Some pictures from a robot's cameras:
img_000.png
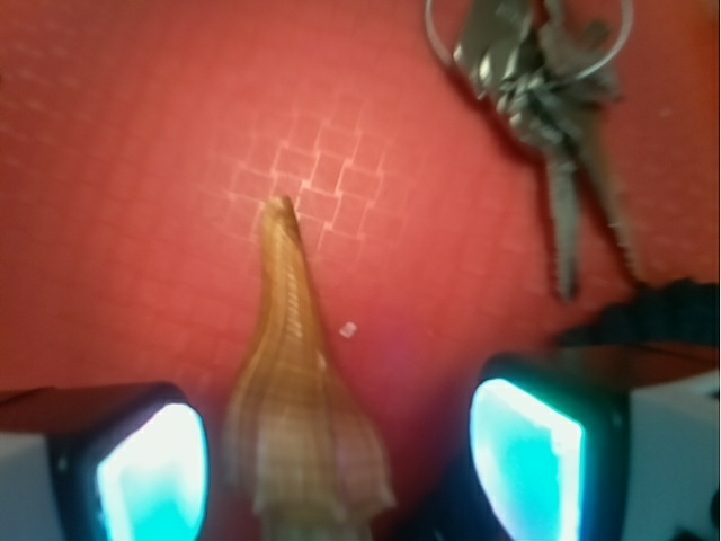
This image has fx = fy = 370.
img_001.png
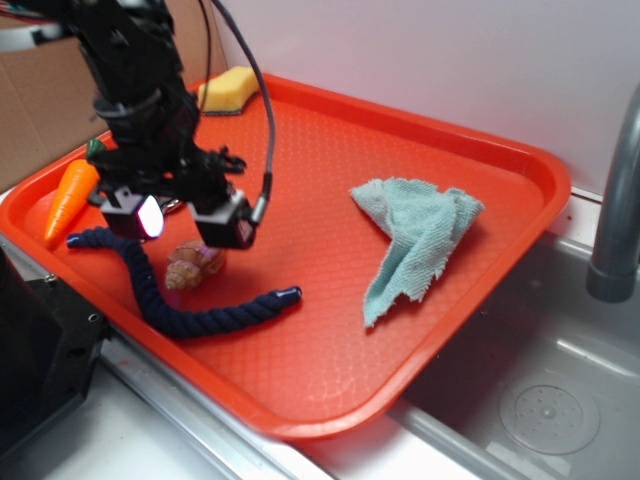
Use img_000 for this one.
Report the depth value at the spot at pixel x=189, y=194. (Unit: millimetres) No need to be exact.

approx. 88mm

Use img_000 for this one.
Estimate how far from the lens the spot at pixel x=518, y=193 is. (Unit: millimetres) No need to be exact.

approx. 90mm

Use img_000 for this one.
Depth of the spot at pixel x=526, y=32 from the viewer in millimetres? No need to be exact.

approx. 82mm

